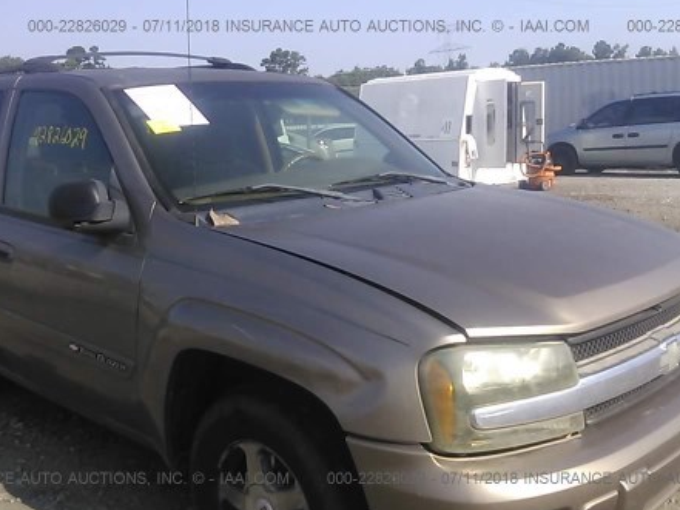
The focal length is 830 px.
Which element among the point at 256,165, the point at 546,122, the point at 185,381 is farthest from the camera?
the point at 546,122

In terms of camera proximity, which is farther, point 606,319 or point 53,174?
point 53,174

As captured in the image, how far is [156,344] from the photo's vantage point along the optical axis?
114 inches

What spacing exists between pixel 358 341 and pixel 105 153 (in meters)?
1.54

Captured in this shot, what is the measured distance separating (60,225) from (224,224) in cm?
90

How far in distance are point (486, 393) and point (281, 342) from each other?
2.03 feet

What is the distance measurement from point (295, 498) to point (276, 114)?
1.84 m

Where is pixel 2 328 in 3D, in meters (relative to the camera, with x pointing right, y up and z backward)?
(-1.58, -0.35, -3.83)

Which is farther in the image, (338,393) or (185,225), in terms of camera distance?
(185,225)

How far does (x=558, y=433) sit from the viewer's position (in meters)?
2.35

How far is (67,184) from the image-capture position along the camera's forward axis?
9.93 feet

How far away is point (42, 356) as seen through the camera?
3590 millimetres

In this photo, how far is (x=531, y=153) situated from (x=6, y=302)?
12.9 m

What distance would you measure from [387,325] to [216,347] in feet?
2.11

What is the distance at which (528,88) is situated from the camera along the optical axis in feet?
51.1

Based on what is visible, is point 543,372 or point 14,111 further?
point 14,111

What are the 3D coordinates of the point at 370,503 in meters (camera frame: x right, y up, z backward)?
(0.09, -0.70, -2.32)

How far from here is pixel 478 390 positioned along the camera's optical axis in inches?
89.1

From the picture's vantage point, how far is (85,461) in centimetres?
403

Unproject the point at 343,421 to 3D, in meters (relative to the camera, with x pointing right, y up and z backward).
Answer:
(0.01, -0.47, -2.32)

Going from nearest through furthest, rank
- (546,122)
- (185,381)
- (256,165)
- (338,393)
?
(338,393) → (185,381) → (256,165) → (546,122)

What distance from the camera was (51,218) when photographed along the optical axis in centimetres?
336

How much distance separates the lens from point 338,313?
94.2 inches
